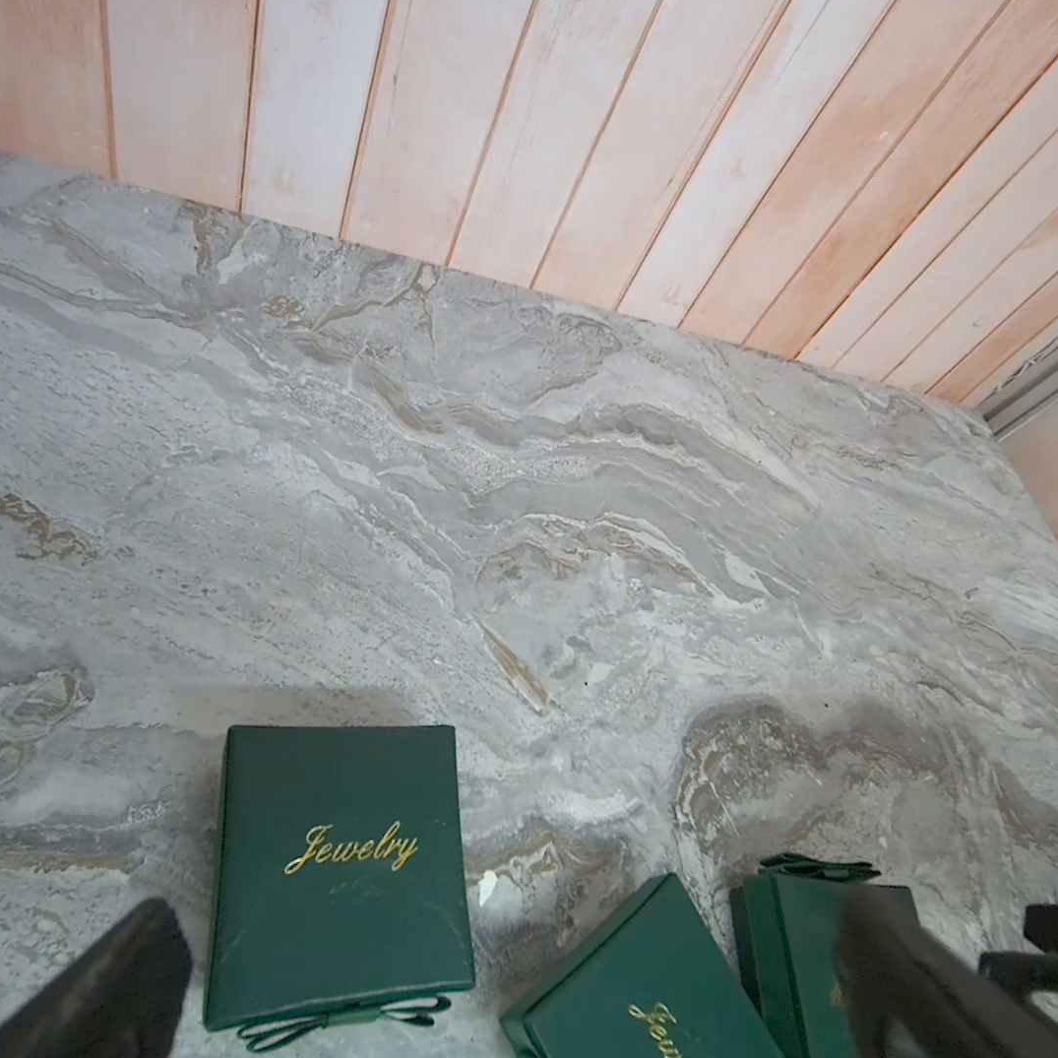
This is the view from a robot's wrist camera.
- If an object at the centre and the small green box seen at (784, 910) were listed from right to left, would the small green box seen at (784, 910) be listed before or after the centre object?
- before
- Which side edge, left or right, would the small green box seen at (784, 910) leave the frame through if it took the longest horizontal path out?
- left
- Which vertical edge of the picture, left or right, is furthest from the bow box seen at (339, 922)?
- right
